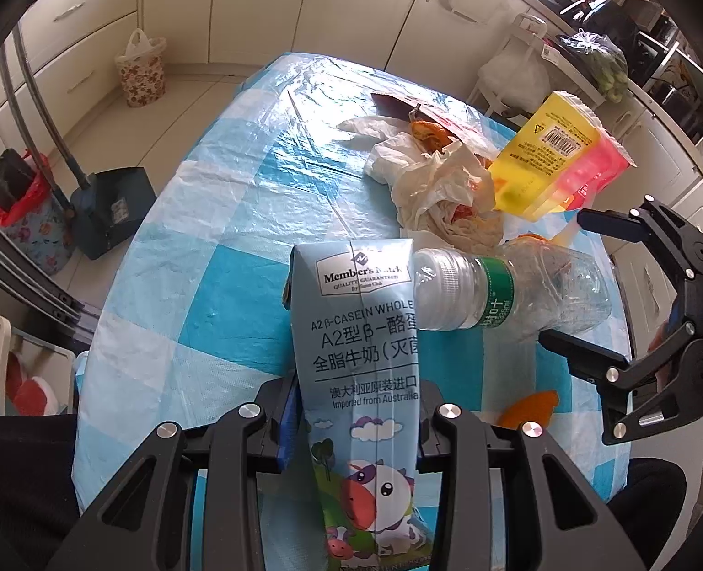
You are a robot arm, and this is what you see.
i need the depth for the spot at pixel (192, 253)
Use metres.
The depth is 0.133 metres.

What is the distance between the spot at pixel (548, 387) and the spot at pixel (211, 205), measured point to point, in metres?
Estimated: 0.264 metres.

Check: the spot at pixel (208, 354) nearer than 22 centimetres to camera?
yes

